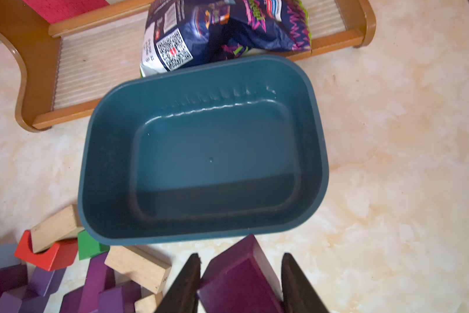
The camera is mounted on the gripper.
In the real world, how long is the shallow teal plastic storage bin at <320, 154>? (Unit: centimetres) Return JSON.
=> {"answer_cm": 24.6}
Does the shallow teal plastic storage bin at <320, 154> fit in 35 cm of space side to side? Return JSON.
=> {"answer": true}
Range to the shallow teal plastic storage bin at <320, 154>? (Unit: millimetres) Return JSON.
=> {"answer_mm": 171}
